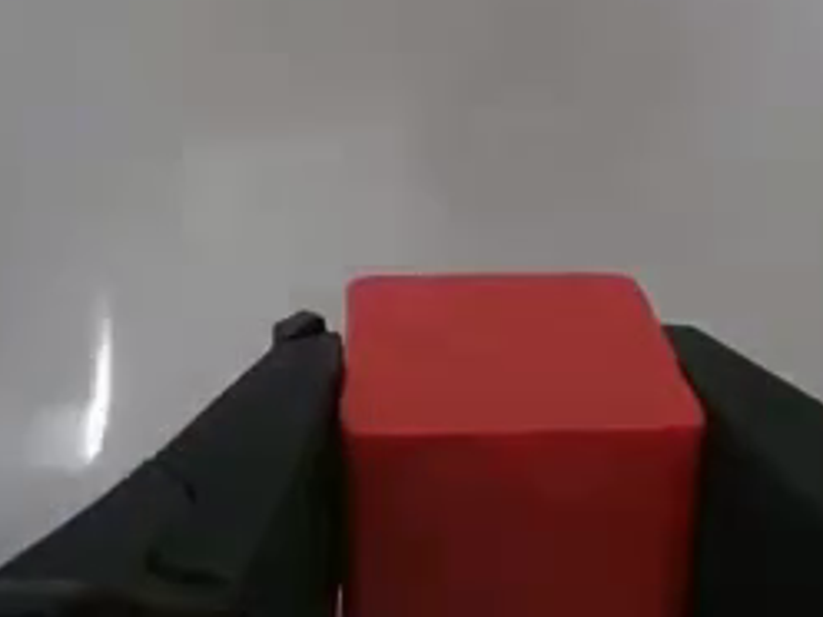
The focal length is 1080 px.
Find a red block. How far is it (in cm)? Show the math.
Position in the image: (519, 505)
Edge pixels: (351, 516), (692, 531)
Size in the image = sqrt((692 - 351)**2 + (531 - 516)**2) = 341 px
Real size ~ 2.7 cm
Depth = focal length * real size / size in the image = 1080 * 2.7 / 341 = 8.6 cm
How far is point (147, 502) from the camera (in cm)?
6.8
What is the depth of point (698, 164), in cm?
23.8
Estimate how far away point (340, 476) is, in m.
0.083
